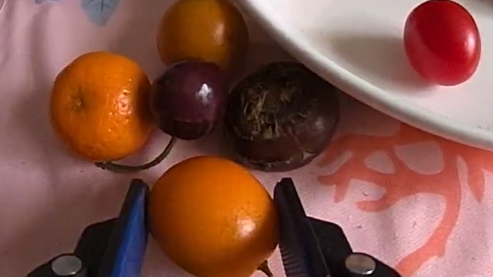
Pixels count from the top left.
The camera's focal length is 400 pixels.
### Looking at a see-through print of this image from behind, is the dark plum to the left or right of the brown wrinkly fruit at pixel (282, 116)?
right

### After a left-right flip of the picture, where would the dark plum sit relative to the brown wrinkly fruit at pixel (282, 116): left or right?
right

